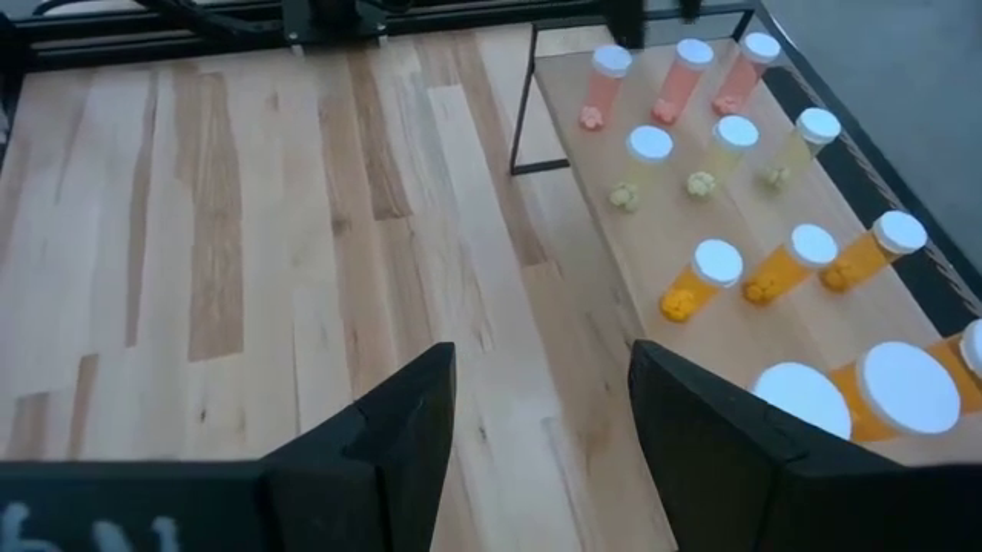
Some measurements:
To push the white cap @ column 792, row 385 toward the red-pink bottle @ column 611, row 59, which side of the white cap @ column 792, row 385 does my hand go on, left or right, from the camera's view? Right.
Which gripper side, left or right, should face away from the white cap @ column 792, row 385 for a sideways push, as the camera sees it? Left.
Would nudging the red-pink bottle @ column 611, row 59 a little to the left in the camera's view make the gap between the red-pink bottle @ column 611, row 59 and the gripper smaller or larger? Smaller.
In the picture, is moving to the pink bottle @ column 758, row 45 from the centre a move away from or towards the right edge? Towards.
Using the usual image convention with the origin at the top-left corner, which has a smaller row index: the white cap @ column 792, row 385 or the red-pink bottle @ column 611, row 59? The red-pink bottle.
